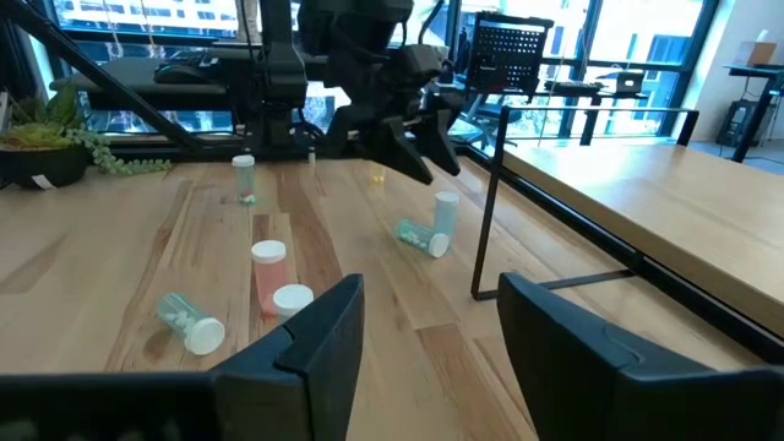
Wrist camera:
From the viewpoint of this photo, the white cap @ (x=267, y=251) is 31.2 cm away.
With respect to the gripper tips, the lateral displacement of the white cap @ (x=267, y=251) is 11.5 cm left.
